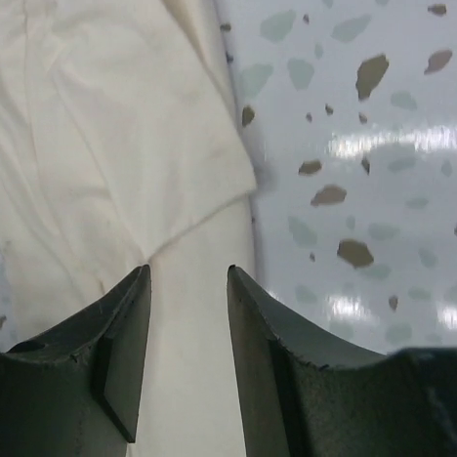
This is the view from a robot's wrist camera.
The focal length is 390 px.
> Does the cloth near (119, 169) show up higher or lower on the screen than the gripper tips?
higher
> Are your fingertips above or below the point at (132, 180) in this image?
below
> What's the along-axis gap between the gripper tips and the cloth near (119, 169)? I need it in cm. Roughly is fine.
14
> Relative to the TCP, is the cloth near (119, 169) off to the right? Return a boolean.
false
